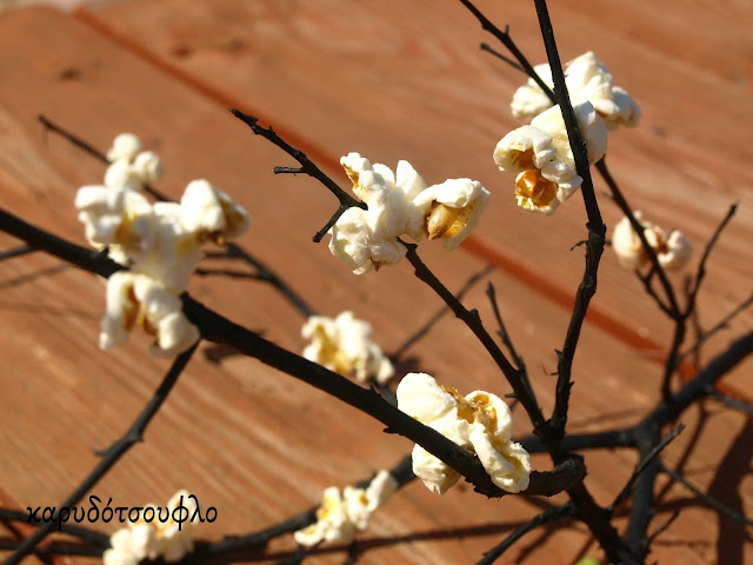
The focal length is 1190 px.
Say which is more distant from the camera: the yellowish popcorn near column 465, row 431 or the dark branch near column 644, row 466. Between the yellowish popcorn near column 465, row 431 and the dark branch near column 644, row 466, the object deeper in the scene is the dark branch.
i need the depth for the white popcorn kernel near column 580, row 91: From the look of it, the white popcorn kernel near column 580, row 91 is 32.6 centimeters from the camera.
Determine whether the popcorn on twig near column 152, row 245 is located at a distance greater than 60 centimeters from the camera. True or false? false
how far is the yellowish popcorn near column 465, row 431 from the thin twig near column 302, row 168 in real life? The distance of the thin twig near column 302, row 168 from the yellowish popcorn near column 465, row 431 is about 7.5 centimeters.
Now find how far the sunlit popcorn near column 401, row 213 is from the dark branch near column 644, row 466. As the crow flies, the dark branch near column 644, row 466 to the sunlit popcorn near column 401, row 213 is 11.1 centimeters.
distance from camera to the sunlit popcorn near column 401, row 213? The sunlit popcorn near column 401, row 213 lies at roughly 28.8 centimeters from the camera.
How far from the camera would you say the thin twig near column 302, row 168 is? Along the camera's viewing axis, the thin twig near column 302, row 168 is 28.4 centimeters out.
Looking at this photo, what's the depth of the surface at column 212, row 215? The camera depth at the surface at column 212, row 215 is 25.3 centimeters.
